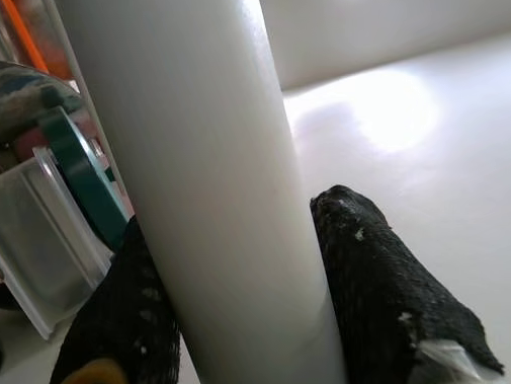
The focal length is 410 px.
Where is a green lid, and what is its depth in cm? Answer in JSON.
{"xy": [89, 183], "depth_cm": 68.4}
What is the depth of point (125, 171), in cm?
6.4
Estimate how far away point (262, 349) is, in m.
0.064
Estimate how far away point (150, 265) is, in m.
0.067
